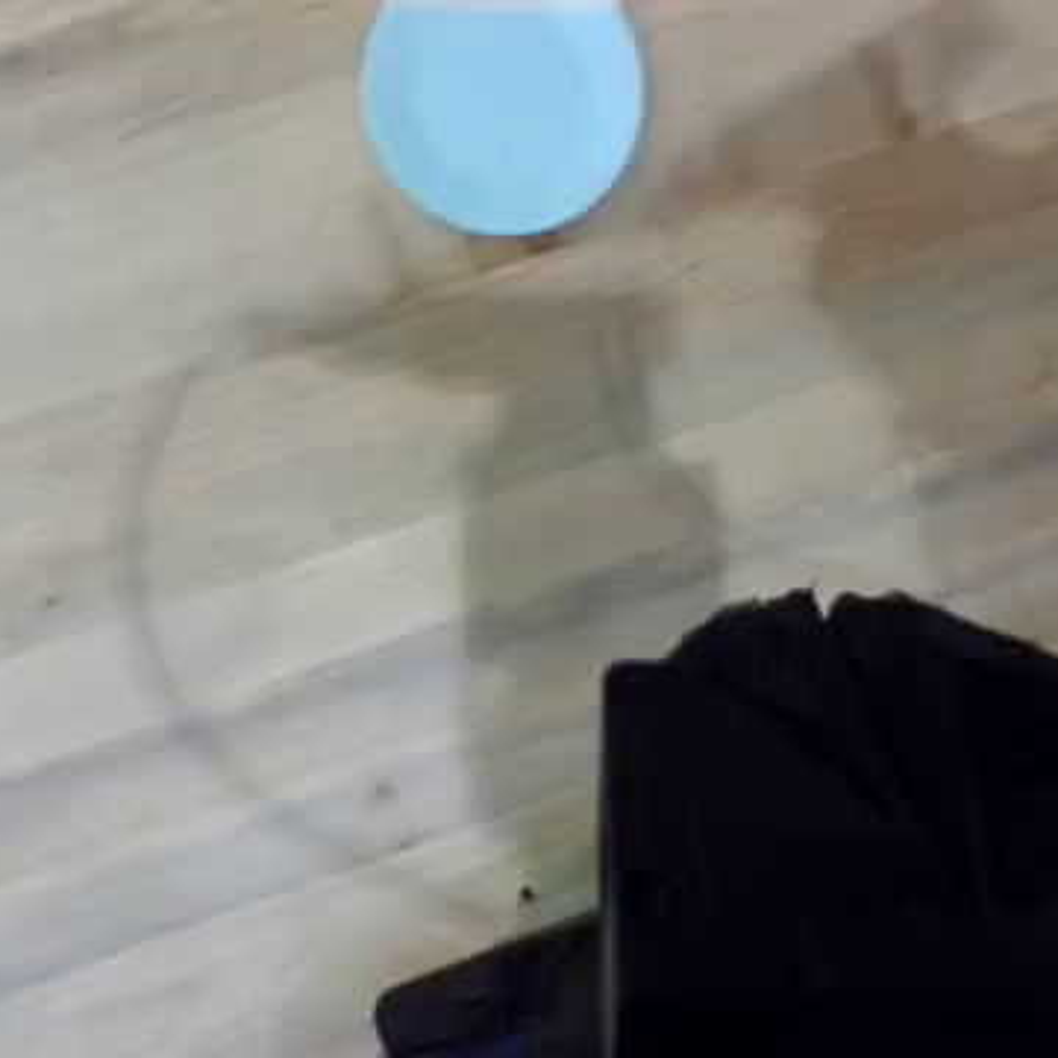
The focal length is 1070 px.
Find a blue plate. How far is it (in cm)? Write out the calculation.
Location: (504, 110)
Edges: (366, 114), (642, 125)
Apparent size = sqrt((642 - 366)^2 + (125 - 114)^2) = 276 px
Real size: about 11.3 cm
Depth = focal length * real size / apparent size = 1070 * 11.3 / 276 = 43.8 cm
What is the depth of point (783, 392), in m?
0.477
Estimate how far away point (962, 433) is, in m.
0.490
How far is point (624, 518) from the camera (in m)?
0.475
